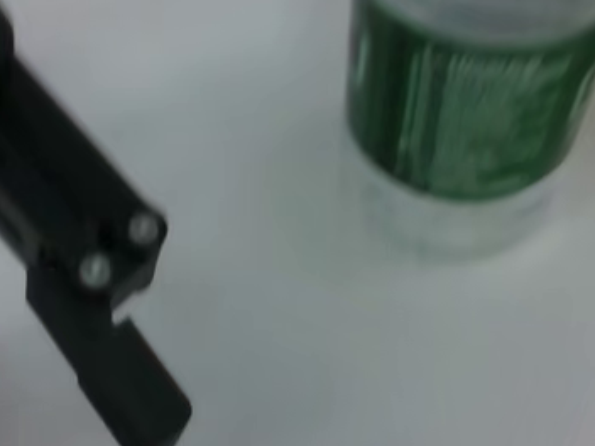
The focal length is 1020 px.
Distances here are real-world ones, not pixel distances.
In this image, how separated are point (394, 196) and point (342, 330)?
0.04m

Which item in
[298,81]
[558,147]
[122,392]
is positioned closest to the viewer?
[122,392]

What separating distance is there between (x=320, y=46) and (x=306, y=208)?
0.06 m

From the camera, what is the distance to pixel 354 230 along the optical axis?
28.1 centimetres

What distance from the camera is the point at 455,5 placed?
0.20 metres

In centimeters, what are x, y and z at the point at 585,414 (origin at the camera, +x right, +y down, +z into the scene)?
(7.1, 4.7, 25.4)

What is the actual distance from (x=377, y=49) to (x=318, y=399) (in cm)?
8.9

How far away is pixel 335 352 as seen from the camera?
26.3 centimetres

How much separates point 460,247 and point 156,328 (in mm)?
83

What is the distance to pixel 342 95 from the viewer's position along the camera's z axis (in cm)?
30.6

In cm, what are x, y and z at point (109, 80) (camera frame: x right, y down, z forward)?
(-5.7, -4.3, 31.0)

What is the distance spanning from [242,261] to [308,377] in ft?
0.13

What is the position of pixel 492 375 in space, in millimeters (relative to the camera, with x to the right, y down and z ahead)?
(49, 39, 259)

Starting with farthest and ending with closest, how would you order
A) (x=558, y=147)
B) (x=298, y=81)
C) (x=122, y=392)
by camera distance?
(x=298, y=81) > (x=558, y=147) > (x=122, y=392)

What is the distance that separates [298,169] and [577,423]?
4.02 inches

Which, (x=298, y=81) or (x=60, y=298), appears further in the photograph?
(x=298, y=81)

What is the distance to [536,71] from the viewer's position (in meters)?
0.21

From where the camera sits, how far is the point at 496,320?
0.876 ft

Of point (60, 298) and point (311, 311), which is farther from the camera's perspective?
point (311, 311)

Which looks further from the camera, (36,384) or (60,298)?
(36,384)

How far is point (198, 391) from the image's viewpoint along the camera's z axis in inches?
10.14

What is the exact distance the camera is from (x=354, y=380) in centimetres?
25.9

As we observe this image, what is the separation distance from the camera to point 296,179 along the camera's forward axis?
290 mm
